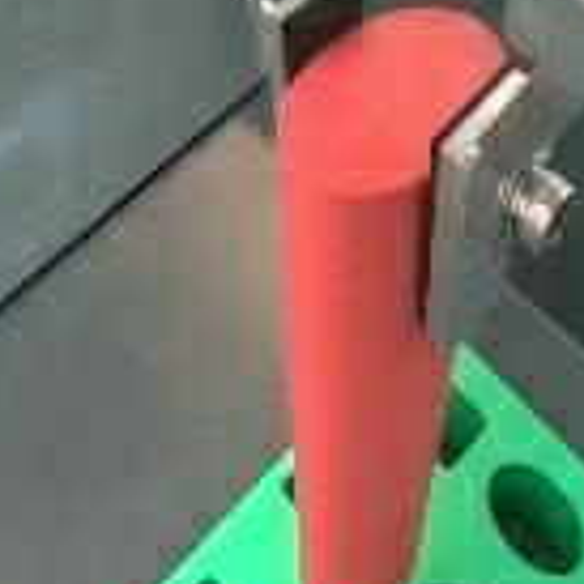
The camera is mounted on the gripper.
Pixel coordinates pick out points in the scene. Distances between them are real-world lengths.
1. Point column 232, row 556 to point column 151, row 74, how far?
Best guess: 39.0 centimetres.
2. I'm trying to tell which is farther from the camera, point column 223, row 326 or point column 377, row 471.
Point column 223, row 326 is deeper.
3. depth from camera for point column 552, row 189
Roughly 11.0 centimetres from the viewpoint.
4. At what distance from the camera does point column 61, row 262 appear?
The depth is 52.9 centimetres.
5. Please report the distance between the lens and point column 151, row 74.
Roughly 62.7 centimetres.
